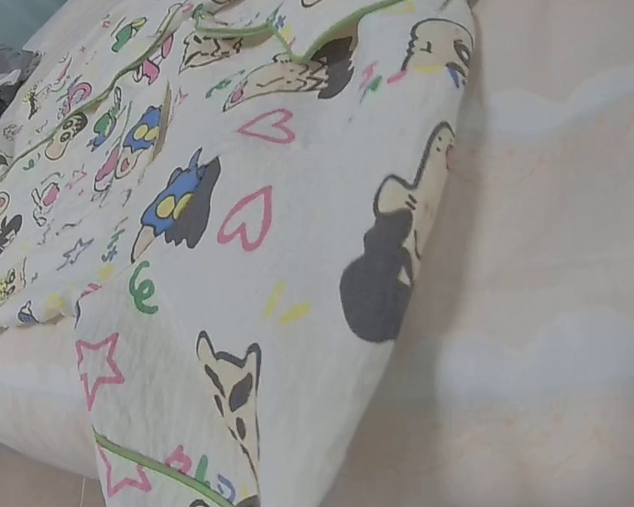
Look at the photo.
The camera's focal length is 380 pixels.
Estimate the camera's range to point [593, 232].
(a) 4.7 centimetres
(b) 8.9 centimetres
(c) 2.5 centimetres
b

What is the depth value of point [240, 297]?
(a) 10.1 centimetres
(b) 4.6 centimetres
a

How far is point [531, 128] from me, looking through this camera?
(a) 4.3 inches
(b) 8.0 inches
a

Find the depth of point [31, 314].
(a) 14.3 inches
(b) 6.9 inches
b

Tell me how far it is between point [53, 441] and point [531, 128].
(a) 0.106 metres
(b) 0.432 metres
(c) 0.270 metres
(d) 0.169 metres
c

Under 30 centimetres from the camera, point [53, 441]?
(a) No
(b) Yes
b

